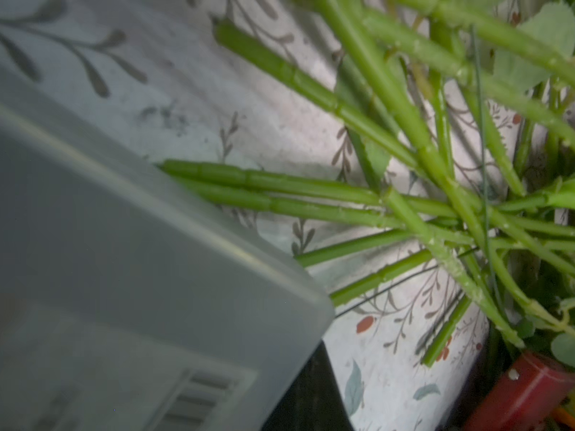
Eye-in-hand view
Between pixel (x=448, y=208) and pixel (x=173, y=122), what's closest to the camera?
Pixel (x=173, y=122) is nearer.
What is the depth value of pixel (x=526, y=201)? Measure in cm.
About 10.9 cm from the camera.
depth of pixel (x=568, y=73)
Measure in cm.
That's 8.0 cm.
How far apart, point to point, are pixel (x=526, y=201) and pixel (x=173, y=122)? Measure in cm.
About 15.2 cm apart.
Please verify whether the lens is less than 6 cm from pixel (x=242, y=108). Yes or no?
No
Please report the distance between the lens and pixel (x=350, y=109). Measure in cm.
7.3 cm from the camera.
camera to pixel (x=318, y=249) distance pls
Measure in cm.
I'd say 8.8 cm.
